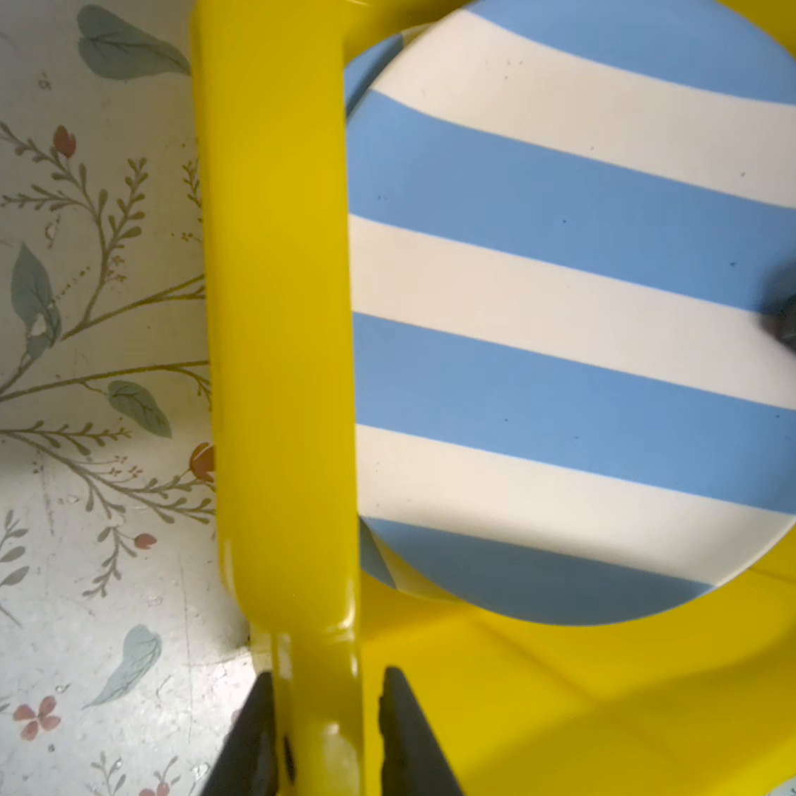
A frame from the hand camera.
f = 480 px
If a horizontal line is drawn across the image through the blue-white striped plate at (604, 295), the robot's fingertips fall below it.
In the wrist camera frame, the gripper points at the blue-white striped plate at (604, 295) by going up.
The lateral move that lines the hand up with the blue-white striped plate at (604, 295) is 9.2 centimeters to the right.
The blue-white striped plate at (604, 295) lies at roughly 15.6 centimeters from the camera.
